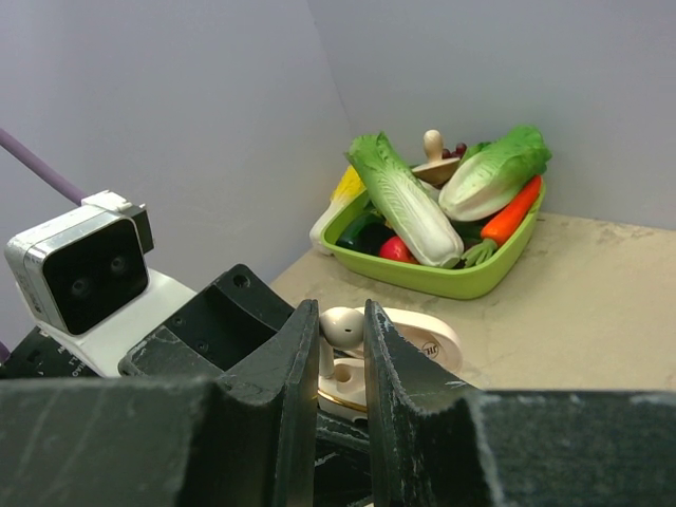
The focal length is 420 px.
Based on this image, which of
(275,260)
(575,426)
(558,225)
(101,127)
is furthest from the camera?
(275,260)

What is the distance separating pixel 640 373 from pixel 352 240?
465mm

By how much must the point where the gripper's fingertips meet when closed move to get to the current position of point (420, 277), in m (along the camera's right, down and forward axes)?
(0.114, 0.008, 0.480)

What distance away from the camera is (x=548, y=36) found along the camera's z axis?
557 mm

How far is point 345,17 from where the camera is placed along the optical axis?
30.37 inches

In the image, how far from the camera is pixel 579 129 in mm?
604

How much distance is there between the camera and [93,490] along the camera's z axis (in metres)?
0.029

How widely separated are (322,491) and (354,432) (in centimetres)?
3.2

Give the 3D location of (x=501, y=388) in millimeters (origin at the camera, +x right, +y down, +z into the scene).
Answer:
(13, 10, 33)

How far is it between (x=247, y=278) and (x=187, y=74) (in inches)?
24.74

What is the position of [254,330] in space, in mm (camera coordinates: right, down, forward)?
(-42, 32, 189)

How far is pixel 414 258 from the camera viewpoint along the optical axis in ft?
2.169

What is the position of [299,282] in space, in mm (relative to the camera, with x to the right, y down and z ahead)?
(-93, 45, 830)

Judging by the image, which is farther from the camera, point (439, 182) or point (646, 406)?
point (439, 182)

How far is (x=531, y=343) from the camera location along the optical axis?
535 millimetres

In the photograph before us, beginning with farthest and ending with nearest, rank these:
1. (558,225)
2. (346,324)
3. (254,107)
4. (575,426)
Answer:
(254,107) → (558,225) → (346,324) → (575,426)

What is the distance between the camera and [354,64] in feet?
2.720

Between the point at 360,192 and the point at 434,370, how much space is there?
78.9 centimetres

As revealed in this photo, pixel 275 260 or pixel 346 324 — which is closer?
pixel 346 324

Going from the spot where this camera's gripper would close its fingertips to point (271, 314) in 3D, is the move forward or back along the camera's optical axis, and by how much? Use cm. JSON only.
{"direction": "forward", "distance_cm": 4.2}

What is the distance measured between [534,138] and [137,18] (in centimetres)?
62.6

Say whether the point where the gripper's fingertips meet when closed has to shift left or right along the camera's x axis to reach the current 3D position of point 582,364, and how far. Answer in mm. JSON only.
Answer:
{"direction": "right", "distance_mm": 281}

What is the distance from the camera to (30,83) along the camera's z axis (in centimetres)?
56.5

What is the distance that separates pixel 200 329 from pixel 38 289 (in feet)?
0.204

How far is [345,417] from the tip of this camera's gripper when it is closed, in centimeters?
4.0

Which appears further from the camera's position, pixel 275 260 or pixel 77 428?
pixel 275 260

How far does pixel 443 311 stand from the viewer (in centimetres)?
63.4
